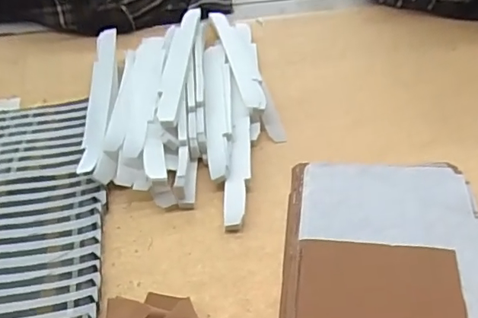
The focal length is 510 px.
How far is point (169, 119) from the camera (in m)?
0.571
